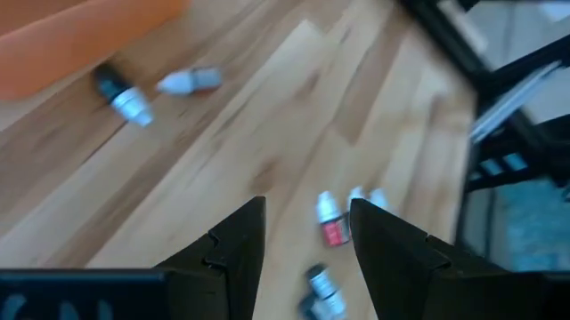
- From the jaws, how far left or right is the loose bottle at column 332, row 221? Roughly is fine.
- right: 3cm
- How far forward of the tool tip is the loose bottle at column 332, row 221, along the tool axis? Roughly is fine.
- 13cm
